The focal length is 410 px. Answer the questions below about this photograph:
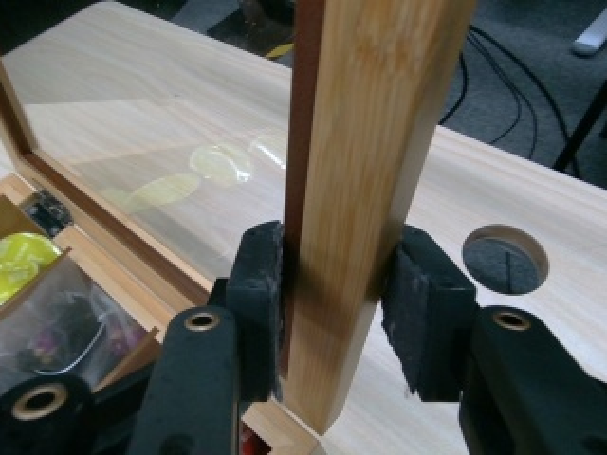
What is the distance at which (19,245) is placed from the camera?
9.24 inches

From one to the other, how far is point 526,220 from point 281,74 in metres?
0.244

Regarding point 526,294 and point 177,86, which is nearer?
point 526,294

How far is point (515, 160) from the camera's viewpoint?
30.1 centimetres

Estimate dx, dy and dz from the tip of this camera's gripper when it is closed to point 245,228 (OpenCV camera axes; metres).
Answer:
(-0.047, -0.006, 0.177)

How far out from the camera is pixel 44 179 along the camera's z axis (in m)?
0.212

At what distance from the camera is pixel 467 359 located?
0.244 ft

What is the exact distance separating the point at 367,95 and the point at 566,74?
1.487 metres

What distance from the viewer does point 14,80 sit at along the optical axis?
42.9 cm

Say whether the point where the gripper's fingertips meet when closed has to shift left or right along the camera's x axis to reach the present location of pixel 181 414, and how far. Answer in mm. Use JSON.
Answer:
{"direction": "left", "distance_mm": 21}

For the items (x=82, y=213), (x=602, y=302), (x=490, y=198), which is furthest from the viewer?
(x=490, y=198)

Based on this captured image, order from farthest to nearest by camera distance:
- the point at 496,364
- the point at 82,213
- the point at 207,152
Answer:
the point at 207,152 > the point at 82,213 > the point at 496,364

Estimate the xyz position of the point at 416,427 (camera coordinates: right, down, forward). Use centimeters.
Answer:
(5.7, 10.2, 21.0)

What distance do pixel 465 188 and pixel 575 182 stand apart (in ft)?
0.240

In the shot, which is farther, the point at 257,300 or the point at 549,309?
the point at 549,309

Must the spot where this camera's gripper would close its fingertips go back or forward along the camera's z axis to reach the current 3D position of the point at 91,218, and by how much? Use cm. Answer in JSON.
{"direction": "forward", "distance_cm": 8.0}

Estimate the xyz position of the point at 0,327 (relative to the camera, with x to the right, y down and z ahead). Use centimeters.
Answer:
(-13.6, 4.5, 18.1)

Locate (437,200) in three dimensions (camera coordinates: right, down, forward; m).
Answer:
(0.092, -0.019, 0.287)

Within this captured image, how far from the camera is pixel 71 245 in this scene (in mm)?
203

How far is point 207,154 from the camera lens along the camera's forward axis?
1.098 ft

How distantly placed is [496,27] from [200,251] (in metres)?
1.522

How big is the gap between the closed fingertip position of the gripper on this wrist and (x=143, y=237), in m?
0.102

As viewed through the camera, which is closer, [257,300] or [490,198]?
[257,300]

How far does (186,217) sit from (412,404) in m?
0.194

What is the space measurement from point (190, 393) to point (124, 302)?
14.4 centimetres

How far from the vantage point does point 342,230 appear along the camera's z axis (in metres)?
0.081

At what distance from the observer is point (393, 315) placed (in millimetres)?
89
